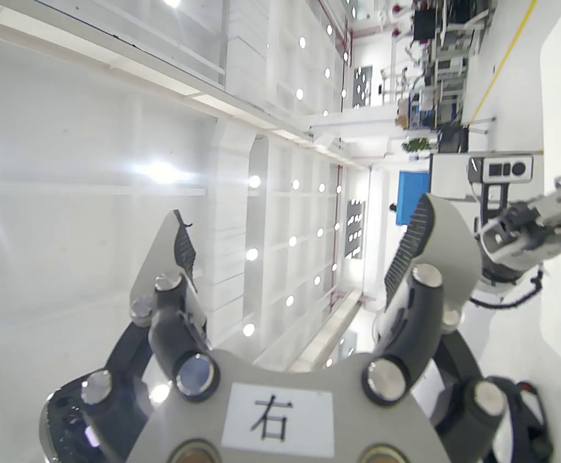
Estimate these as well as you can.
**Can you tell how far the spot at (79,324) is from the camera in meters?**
2.87 m, roughly.

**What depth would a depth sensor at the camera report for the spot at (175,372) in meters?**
Depth: 0.07 m.

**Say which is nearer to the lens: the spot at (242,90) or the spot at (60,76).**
Pretty sure it's the spot at (60,76).

